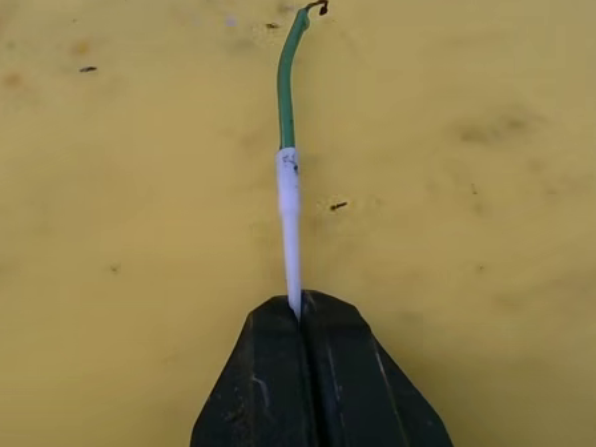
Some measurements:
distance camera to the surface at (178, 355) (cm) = 10.0
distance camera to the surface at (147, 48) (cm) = 13.9
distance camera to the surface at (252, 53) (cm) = 13.9
